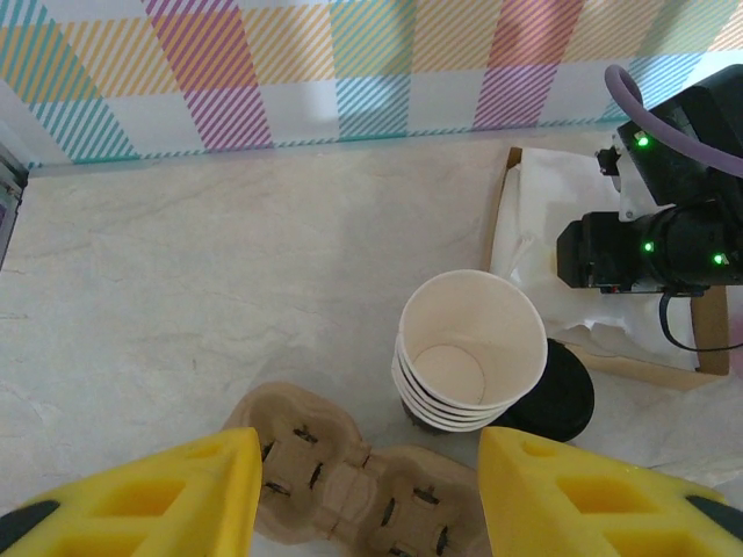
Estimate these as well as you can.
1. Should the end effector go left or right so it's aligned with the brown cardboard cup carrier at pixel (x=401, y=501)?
right
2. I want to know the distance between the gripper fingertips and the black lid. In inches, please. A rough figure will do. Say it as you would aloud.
twelve inches
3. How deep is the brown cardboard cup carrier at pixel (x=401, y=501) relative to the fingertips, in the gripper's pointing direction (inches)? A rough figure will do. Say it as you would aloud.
seven inches
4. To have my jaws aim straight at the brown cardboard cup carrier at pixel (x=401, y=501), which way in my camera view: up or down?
down
